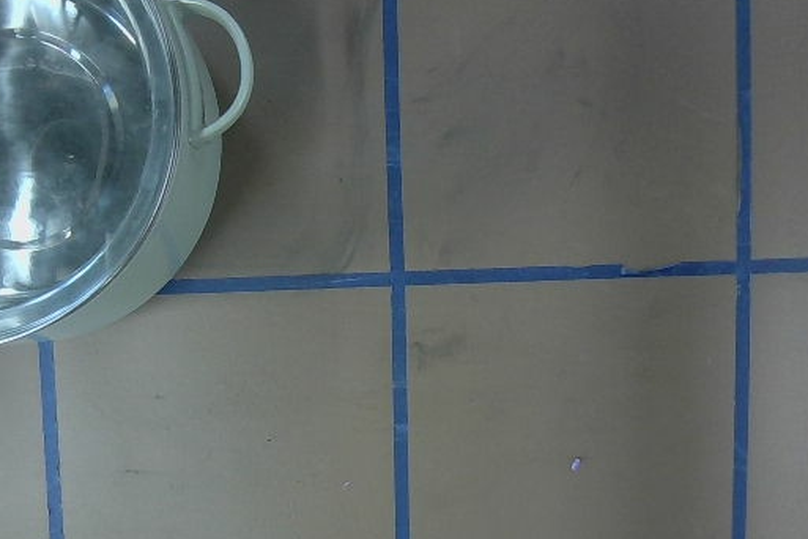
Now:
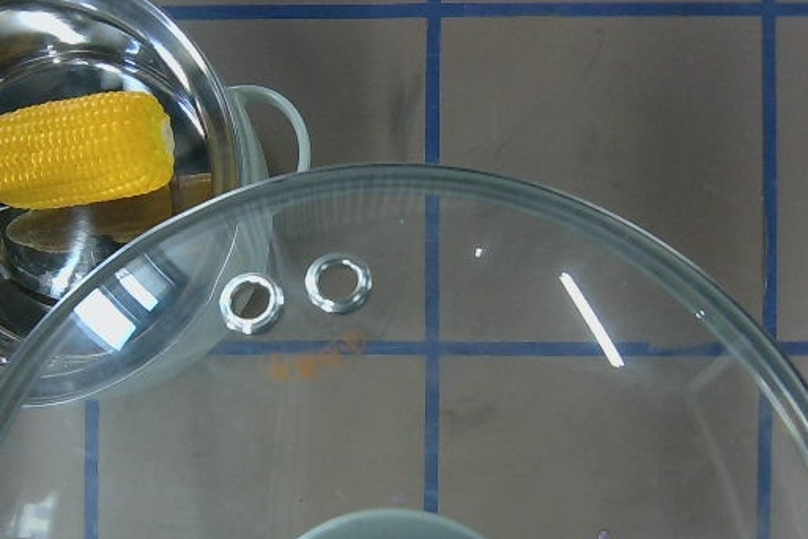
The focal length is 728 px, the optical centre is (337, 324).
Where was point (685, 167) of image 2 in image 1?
[657, 80]
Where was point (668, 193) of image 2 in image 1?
[639, 107]
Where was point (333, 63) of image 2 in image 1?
out of view
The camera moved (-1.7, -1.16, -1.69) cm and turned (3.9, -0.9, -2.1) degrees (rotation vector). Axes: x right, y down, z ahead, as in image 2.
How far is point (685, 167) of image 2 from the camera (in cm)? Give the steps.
Match in image 1: (657, 80)
Lens distortion: small
Without the rotation = (657, 80) rotated by (-3.9, 0.9, 2.1) degrees = (672, 144)
Disparity in y = 144 - 167 = -23 px
Pixels from centre = 144 - 324 = -180 px
Depth = (focal length * move down - pixels from centre * move ahead) / disparity = (728 * (-1.16) - (-180) * (-1.69)) / (-23) = (-844.48 - 304.2) / (-23) = -1148.68 / (-23) = 49.9 cm
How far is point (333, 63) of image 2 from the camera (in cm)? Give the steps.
Match in image 1: out of view, so can't triangulate
Depth by eye ≈ 50.4 cm
